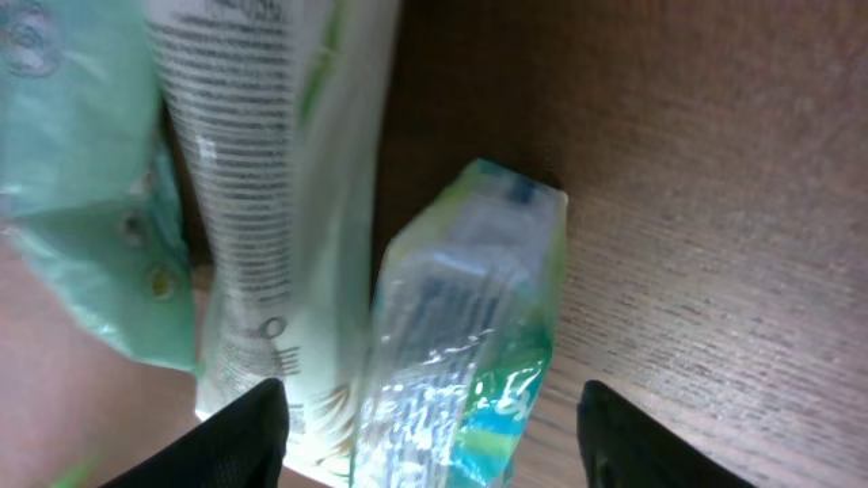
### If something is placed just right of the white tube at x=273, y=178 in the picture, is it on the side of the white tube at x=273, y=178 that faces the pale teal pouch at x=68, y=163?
No

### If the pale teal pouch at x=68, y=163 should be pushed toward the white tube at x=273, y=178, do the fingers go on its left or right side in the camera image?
Left

